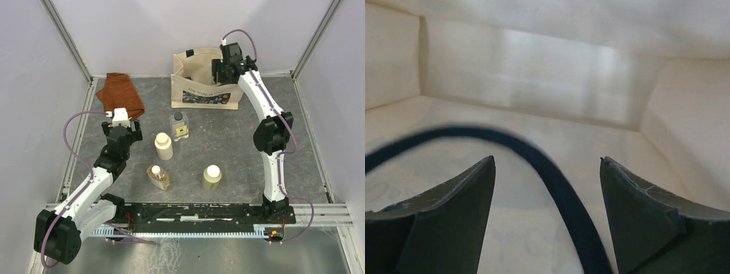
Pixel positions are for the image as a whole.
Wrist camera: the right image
Query: What is the depth value of the surface at (541, 141)?
Options: 12 in | 5 in | 7 in | 20 in
Result: 12 in
Query: From where this photo was taken, how far away is the surface at (711, 42)?
Options: 51 in | 112 in | 23 in | 11 in
Result: 11 in
Query: how far away is the surface at (647, 7) from the camera in this shot
Options: 11 in | 23 in
Result: 11 in
Query: I want to know how far the surface at (646, 270) is from the camera.
Result: 3 in
Query: What depth would a depth sensor at the camera report for the surface at (379, 8)?
Options: 12 in | 22 in | 7 in | 39 in
Result: 12 in
